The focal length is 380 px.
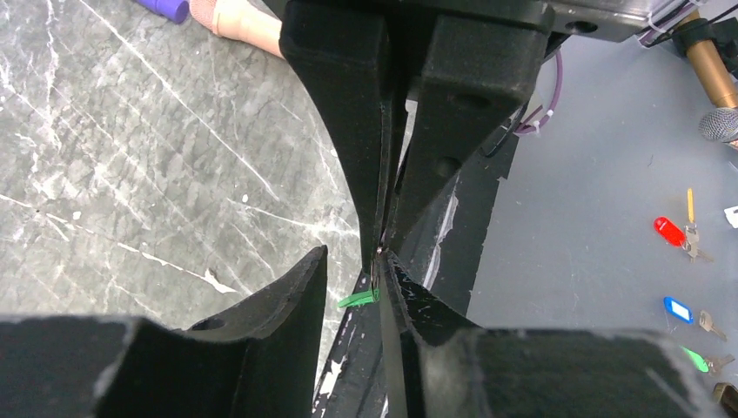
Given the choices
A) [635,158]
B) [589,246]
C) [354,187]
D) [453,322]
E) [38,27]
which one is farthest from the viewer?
[635,158]

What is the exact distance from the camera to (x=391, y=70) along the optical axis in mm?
87

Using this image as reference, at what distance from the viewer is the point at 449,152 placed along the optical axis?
10.3 centimetres

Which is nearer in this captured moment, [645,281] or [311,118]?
[311,118]

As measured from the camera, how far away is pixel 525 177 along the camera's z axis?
1.514ft

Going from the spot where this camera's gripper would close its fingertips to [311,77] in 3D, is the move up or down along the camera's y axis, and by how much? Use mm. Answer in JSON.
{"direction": "up", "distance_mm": 47}

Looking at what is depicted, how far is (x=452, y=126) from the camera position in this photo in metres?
0.090

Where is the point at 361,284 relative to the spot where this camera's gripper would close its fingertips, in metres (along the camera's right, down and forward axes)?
(0.000, 0.055, 0.226)

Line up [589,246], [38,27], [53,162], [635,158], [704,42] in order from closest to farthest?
[53,162] → [38,27] → [589,246] → [635,158] → [704,42]

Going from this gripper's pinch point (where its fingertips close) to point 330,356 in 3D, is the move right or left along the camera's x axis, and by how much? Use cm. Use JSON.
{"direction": "left", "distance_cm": 2.9}

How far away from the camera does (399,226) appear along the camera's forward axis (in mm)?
137

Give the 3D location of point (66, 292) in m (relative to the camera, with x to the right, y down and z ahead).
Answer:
(-0.250, 0.067, 0.308)

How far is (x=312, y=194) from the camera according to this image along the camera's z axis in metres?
0.388

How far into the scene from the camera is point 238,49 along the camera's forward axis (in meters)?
0.413

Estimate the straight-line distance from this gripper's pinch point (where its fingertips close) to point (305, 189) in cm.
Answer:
24.9

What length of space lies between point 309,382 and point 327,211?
0.944 ft

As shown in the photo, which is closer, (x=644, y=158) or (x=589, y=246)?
(x=589, y=246)

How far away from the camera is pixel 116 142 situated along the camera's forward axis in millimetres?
352

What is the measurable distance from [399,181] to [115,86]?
1.223 ft

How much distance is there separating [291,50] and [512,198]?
0.417m

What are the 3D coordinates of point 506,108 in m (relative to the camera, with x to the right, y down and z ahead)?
(0.028, -0.021, 0.076)

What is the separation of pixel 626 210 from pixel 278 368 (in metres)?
0.555

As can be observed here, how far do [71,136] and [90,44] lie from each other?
0.101m

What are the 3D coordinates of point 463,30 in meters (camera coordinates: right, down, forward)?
(0.018, -0.034, 0.069)

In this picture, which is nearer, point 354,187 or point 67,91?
point 354,187

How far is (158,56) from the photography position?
0.387 meters

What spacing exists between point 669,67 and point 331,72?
74.8 centimetres
